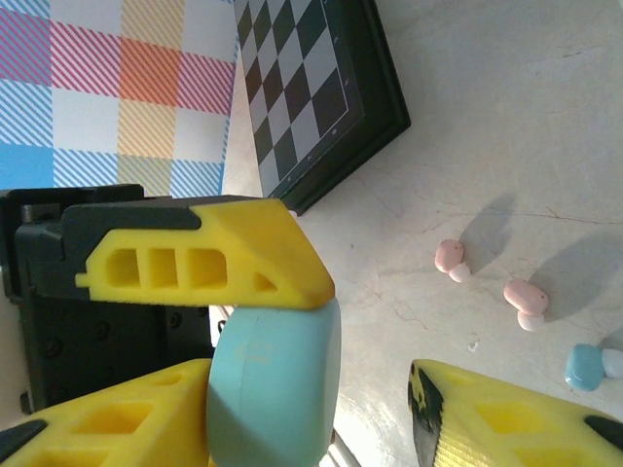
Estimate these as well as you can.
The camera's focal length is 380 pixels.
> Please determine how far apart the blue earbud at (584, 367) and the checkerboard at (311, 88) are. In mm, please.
267mm
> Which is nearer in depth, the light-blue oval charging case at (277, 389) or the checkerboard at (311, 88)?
the light-blue oval charging case
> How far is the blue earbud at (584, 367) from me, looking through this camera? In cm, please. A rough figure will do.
17cm
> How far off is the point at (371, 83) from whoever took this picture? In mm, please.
273mm
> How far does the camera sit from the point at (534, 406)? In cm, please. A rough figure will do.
7cm
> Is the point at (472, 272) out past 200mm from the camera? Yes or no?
yes
